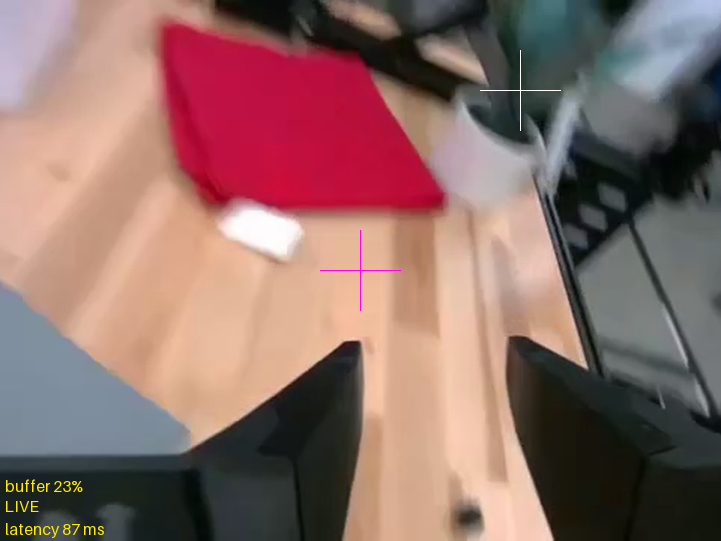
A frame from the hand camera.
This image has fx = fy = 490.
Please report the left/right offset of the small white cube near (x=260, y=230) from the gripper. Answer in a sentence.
The left-right offset of the small white cube near (x=260, y=230) with respect to the end effector is 10.2 centimeters to the left.

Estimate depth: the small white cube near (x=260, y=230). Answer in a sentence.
The depth at the small white cube near (x=260, y=230) is 34.9 centimeters.

